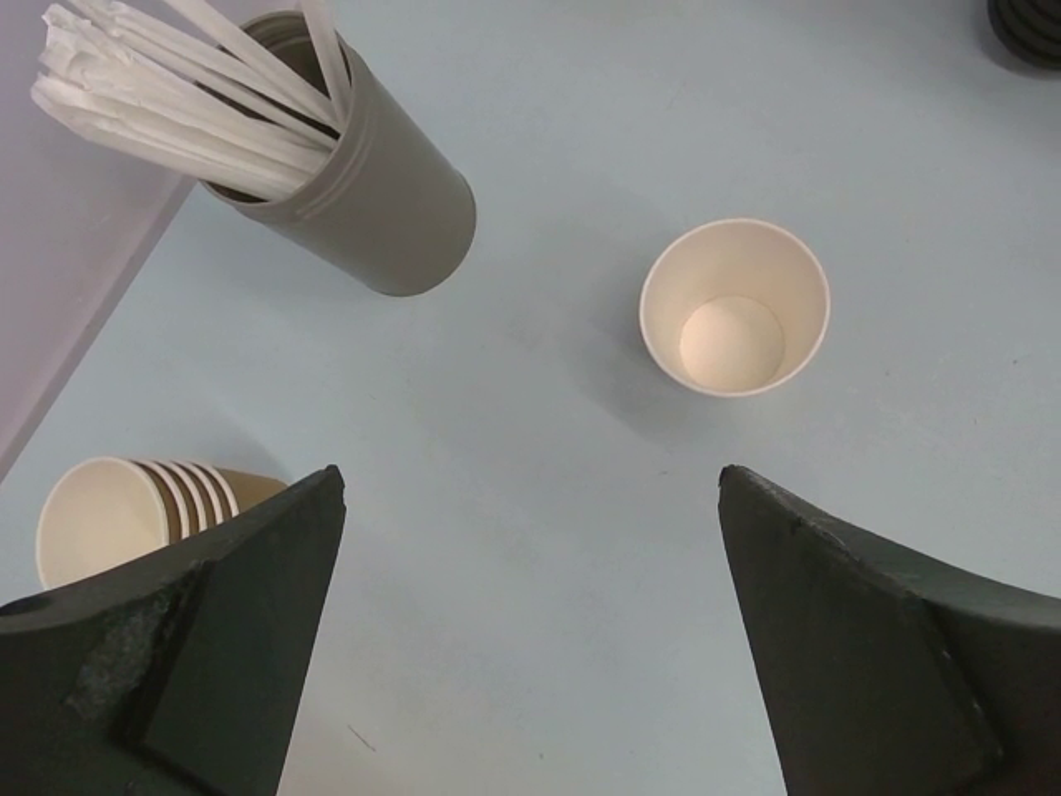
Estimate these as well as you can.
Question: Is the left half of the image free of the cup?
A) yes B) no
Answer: A

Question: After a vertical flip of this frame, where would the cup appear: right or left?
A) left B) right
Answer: B

